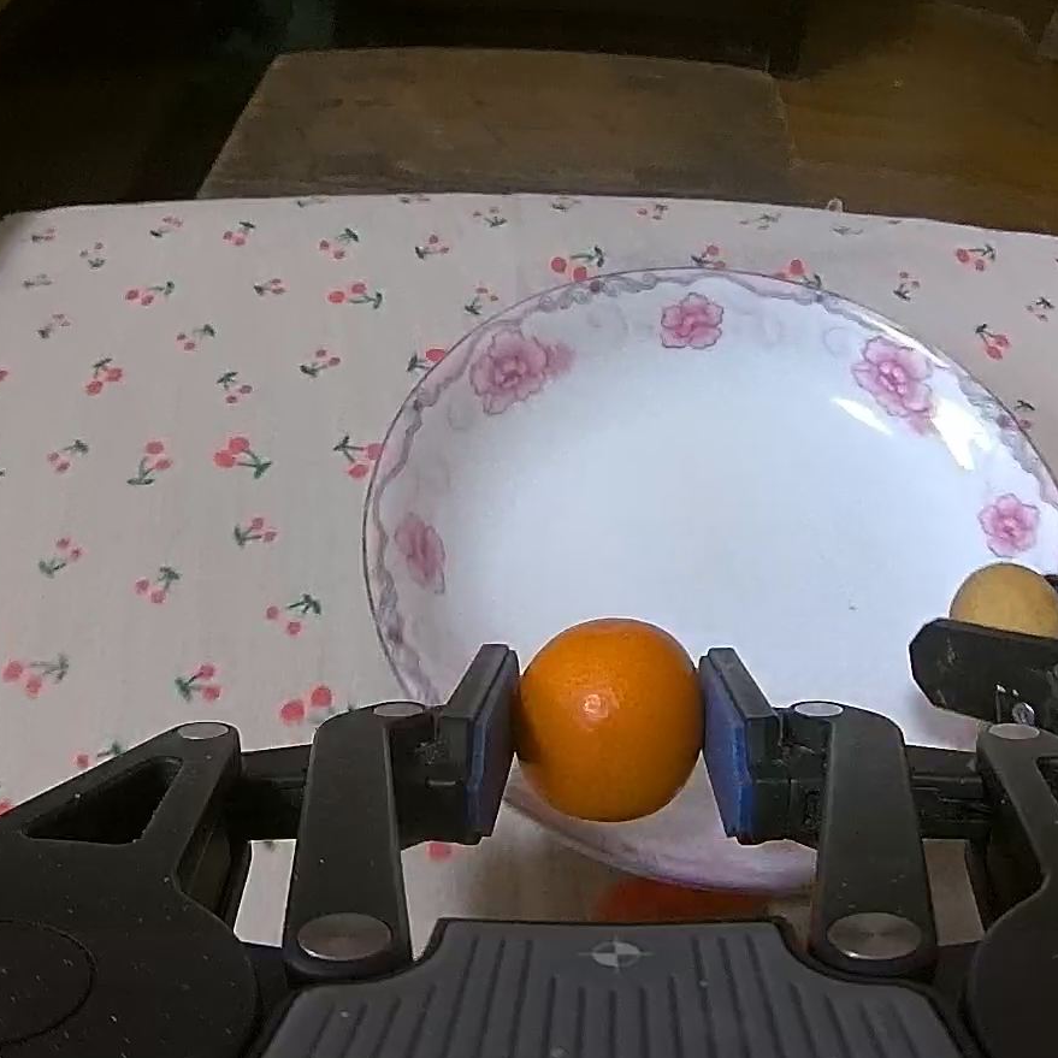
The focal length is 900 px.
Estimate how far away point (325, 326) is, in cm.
29.4
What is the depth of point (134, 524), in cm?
23.4
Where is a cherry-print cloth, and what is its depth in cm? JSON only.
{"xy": [86, 521], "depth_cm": 23.3}
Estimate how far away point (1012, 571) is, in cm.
17.9
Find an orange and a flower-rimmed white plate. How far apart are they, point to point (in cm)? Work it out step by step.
Orange: pixel (607, 701), depth ~ 13.5 cm
Flower-rimmed white plate: pixel (721, 456), depth ~ 26.3 cm
Offset in the image plane ~ 5.0 cm
Depth offset = 26.3 - 13.5 = 12.8 cm
Total distance = sqrt(offset in the image plane**2 + depth offset**2) = sqrt(5.0**2 + 12.8**2) = 13.7 cm
